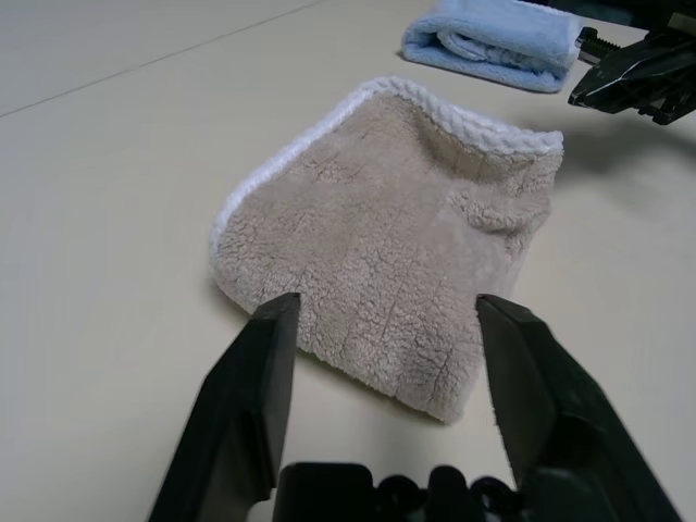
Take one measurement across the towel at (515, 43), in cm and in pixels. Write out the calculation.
Actual size ~ 15.6 cm
Edges: (415, 21), (577, 57)
Size in the image = sqrt((577 - 415)**2 + (57 - 21)**2) = 166 px
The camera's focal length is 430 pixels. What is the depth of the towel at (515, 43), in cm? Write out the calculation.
Depth = focal length * actual size / size in the image = 430 * 15.6 / 166 = 40.4 cm
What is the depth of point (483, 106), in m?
0.386
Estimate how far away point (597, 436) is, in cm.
6.6
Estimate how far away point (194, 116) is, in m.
0.339
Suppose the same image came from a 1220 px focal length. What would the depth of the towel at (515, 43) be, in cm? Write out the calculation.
Depth = focal length * actual size / size in the image = 1220 * 15.6 / 166 = 114.7 cm
